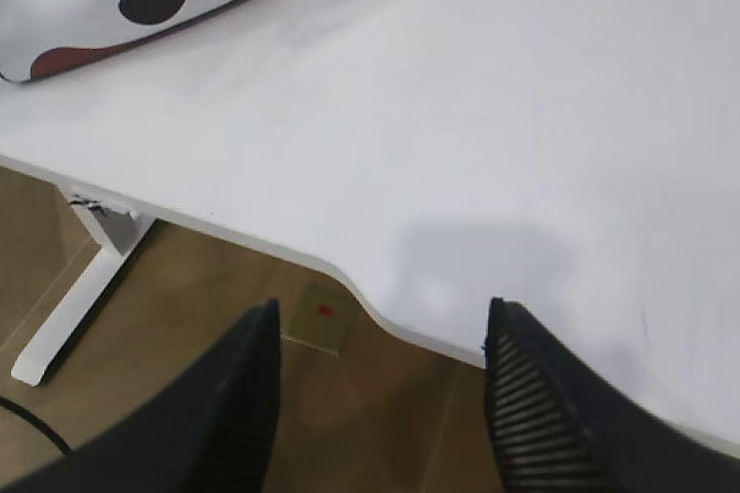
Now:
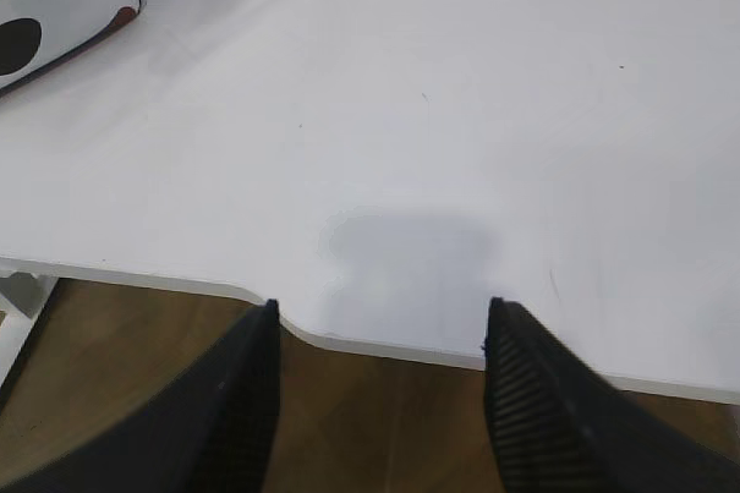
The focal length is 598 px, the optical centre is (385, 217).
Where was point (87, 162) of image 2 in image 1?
[208, 117]
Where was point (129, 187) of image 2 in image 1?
[241, 147]
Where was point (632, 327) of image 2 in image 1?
[723, 382]
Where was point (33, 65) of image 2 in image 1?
[176, 19]
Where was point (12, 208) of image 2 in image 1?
[136, 148]
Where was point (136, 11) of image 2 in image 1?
out of view
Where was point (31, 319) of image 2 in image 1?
[122, 256]
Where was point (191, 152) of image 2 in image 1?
[303, 124]
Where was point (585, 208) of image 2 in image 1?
[692, 249]
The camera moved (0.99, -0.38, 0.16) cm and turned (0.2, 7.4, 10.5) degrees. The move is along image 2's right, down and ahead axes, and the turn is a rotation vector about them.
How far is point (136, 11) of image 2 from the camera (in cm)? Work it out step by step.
Same point in image 1: out of view, so can't triangulate
Depth ≈ 49.2 cm
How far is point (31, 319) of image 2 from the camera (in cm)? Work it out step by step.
Same point in image 1: (122, 256)
Lens distortion: small
Corrected for the turn = (122, 256) rotated by (-0.2, -7.4, -10.5) degrees = (37, 319)
Disparity in x = 37 − 31 = 6 px, too small to triangulate
Depth ≈ 126.7 cm
